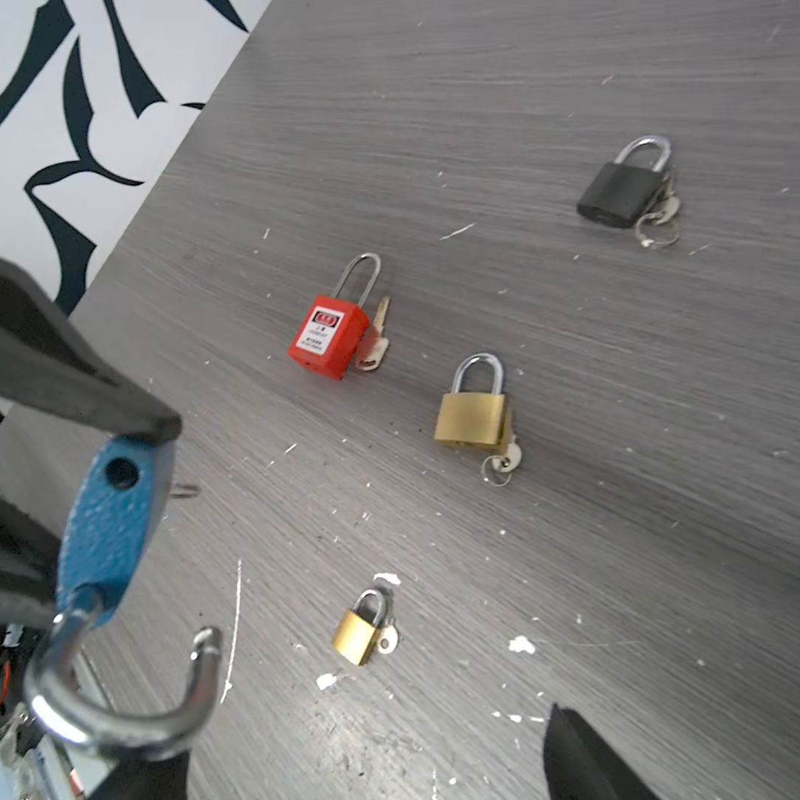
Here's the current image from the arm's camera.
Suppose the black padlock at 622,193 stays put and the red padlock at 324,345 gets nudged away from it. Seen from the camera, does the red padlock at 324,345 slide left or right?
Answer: Left
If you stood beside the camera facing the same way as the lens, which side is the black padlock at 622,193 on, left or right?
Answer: Right
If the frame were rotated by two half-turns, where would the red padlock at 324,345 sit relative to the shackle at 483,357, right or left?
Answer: Left
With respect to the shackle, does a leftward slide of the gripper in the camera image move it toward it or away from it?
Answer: Away from it
